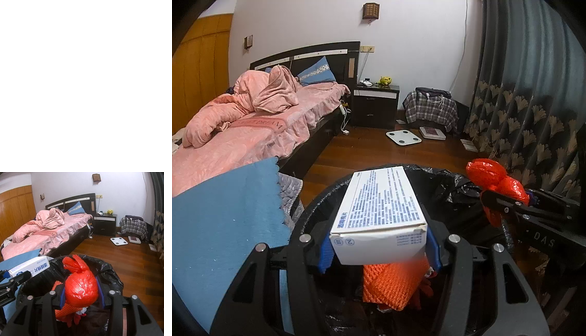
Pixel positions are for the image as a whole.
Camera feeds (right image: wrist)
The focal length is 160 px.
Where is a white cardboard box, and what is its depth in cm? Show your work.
Location: (379, 212)
Edge pixels: (333, 222), (422, 212)
Size in the image = √((422 - 333)² + (222 - 212)²) = 90 px
True size ≈ 5.4 cm
Depth = focal length × true size / size in the image = 160 × 5.4 / 90 = 9.6 cm
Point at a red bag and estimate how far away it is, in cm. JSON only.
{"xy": [496, 179], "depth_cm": 13.9}
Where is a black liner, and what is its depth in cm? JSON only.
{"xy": [446, 180], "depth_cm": 29.5}
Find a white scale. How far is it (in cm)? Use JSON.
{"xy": [404, 136], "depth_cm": 163.0}
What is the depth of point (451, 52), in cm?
140.5
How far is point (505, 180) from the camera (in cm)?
13.0
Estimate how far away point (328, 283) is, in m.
0.17
